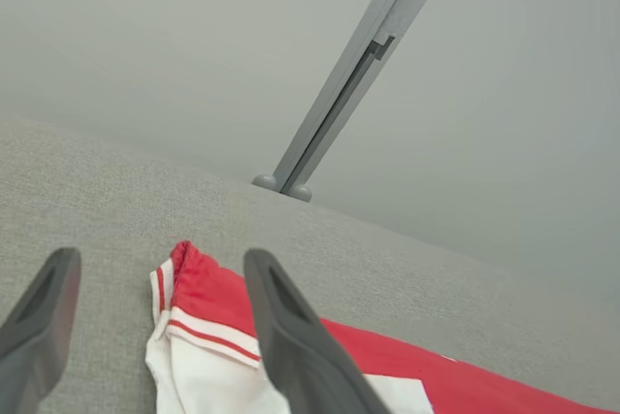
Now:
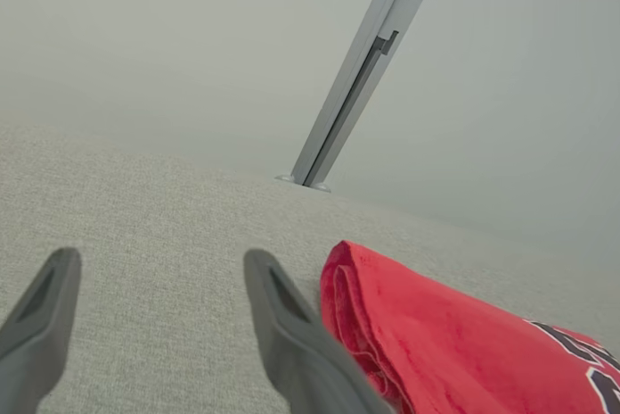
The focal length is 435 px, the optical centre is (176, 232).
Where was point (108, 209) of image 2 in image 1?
[85, 227]
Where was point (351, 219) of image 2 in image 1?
[337, 239]
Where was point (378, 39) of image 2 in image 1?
[373, 43]
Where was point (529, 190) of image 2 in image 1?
[505, 204]
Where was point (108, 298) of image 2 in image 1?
[82, 340]
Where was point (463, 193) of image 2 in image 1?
[441, 203]
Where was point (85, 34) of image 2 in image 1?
[67, 12]
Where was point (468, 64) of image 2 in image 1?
[460, 76]
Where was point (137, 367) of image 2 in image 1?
out of view
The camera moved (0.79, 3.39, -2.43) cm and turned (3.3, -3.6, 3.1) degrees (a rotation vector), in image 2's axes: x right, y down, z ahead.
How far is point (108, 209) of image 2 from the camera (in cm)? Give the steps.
Match in image 1: (85, 227)
Lens distortion: small
Corrected for the turn = (85, 227) rotated by (-3.3, 3.6, -3.1) degrees = (114, 256)
Shift in y = 256 - 209 = 47 px
Pixels from centre = 256 - 232 = 24 px
Depth = (focal length · move down - pixels from centre · move ahead) / shift = (435 · 3.39 - 24 · (-2.43)) / 47 = (1474.65 - (-58.32)) / 47 = 1532.97 / 47 = 32.6 cm
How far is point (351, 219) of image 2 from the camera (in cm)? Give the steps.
Match in image 1: (337, 239)
Lens distortion: small
Corrected for the turn = (337, 239) rotated by (-3.3, 3.6, -3.1) degrees = (370, 255)
Shift in y = 255 - 219 = 36 px
Pixels from centre = 255 - 232 = 23 px
Depth = (focal length · move down - pixels from centre · move ahead) / shift = (435 · 3.39 - 23 · (-2.43)) / 36 = (1474.65 - (-55.89)) / 36 = 1530.54 / 36 = 42.5 cm
